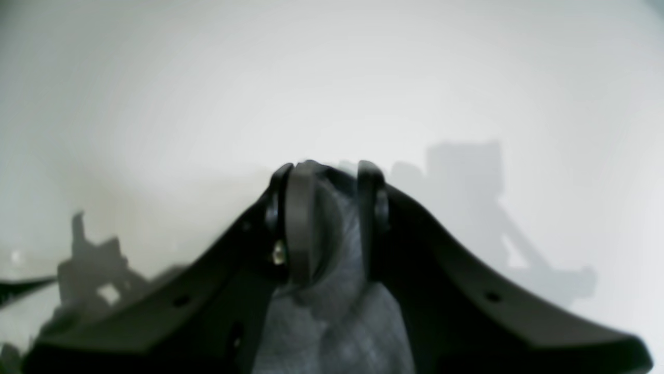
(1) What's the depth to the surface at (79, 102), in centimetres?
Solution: Approximately 28.3 cm
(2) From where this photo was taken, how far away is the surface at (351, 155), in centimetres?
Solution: Approximately 18.7 cm
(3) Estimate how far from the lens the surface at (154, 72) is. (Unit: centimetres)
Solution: Approximately 26.7 cm
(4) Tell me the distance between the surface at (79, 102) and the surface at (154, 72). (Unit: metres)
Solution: Approximately 0.091 m
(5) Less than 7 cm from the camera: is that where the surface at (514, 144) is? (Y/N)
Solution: N
